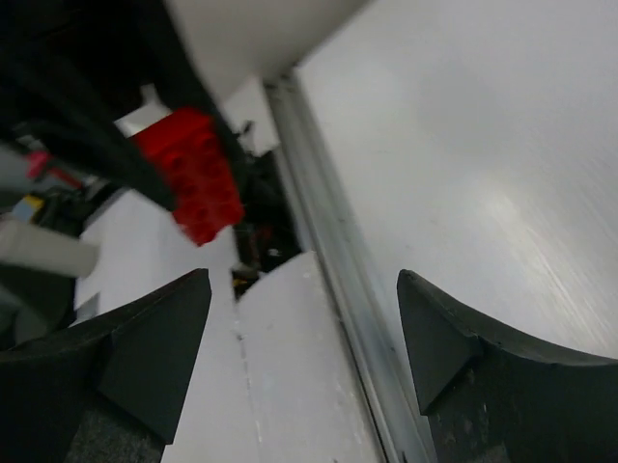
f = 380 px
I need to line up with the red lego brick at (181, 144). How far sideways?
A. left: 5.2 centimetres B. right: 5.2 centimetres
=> A. left: 5.2 centimetres
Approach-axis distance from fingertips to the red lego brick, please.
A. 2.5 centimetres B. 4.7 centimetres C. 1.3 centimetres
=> B. 4.7 centimetres
